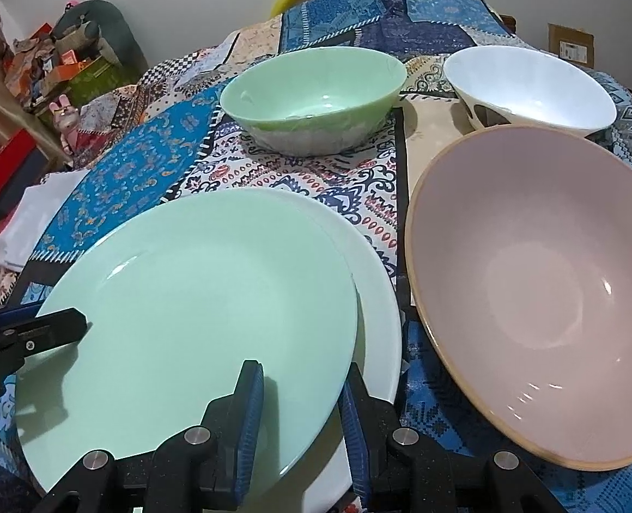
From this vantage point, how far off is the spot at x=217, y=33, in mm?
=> 1348 mm from the camera.
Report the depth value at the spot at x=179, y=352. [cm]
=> 13.4 cm, roughly.
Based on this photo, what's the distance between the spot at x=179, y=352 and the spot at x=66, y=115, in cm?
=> Around 112.8 cm.
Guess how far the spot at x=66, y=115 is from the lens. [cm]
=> 80.6 cm from the camera.
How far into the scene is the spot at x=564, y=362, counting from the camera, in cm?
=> 11.9 cm.
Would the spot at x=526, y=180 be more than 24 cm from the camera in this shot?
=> No.
